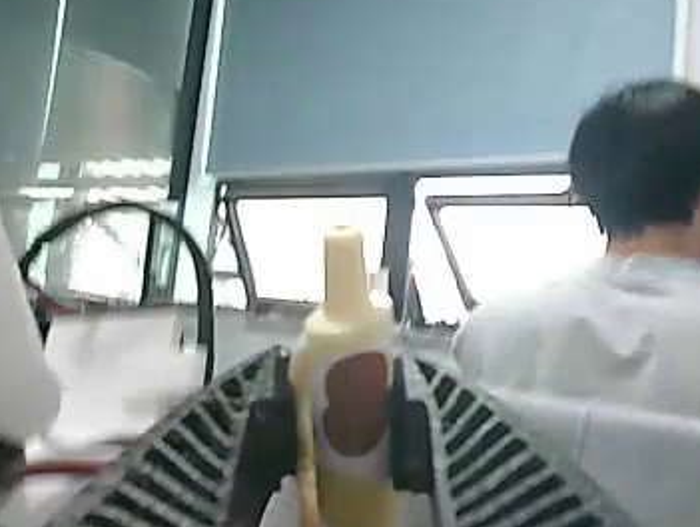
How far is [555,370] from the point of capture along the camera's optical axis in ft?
2.358

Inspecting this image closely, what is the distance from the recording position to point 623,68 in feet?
5.960

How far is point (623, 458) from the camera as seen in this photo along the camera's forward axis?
1.736ft

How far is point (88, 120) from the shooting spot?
8.594 feet

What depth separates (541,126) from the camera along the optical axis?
192.6 cm

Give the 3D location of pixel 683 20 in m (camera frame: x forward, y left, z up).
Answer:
(1.749, -0.661, 0.481)

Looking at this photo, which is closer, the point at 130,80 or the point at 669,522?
the point at 669,522

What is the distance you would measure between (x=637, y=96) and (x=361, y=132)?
1.428m

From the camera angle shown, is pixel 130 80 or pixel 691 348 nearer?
pixel 691 348

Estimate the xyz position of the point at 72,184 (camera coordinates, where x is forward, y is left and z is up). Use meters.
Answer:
(2.600, 0.782, 0.225)

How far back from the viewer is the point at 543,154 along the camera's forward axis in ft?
6.280

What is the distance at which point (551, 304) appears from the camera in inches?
29.94

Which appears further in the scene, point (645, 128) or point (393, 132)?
point (393, 132)

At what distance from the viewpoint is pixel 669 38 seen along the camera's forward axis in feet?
5.781

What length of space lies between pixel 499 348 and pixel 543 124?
1.252 m

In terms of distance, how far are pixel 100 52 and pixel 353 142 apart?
34.30 inches

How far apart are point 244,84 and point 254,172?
0.266 m
